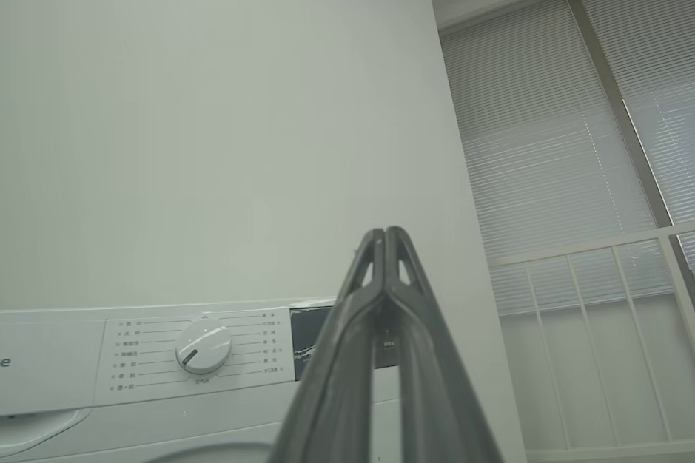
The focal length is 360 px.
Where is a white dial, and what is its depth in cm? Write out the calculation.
Position in the image: (203, 345)
Endpoints: (188, 327), (219, 366)
Span in the image = √((219 − 188)² + (366 − 327)²) = 50 px
Physical span ≈ 5.4 cm
Distance = focal length × physical span ÷ span in the image = 360 × 5.4 ÷ 50 = 38.9 cm
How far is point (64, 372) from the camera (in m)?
0.334
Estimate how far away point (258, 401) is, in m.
0.393
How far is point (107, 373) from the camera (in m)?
0.349
